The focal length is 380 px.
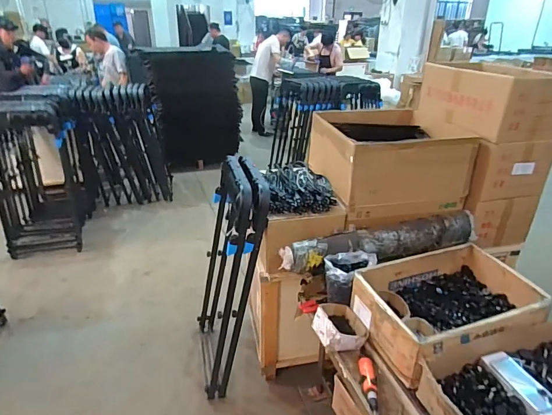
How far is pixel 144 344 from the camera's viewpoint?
2218 millimetres

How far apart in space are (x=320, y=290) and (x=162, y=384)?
44.25 inches

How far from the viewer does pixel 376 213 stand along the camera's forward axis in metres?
1.564

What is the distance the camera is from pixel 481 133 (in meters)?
1.605

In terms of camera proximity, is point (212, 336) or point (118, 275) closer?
point (212, 336)

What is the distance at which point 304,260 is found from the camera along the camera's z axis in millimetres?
1411

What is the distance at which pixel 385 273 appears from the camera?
1.363m

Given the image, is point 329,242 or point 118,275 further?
point 118,275

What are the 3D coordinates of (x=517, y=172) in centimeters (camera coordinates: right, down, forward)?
(105.0, -15.3, 165.8)

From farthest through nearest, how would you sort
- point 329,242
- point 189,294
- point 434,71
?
point 189,294 → point 434,71 → point 329,242

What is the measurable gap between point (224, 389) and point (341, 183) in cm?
110.9

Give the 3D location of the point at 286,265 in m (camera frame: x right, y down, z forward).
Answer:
(0.038, 0.218, 1.436)

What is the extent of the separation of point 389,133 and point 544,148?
2.188 feet

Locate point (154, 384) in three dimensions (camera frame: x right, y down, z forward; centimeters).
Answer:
(-64.3, 93.5, 201.3)

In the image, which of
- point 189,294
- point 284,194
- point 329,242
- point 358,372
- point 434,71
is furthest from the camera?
point 189,294

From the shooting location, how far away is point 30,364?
206.8 centimetres

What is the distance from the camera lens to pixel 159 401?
192.3 cm

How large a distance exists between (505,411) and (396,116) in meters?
1.438

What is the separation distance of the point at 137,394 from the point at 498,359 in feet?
5.614

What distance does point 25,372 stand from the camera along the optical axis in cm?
202.0

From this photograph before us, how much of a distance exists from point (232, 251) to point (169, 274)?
1281mm

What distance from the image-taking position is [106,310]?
2.376 metres

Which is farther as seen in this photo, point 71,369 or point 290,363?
point 71,369
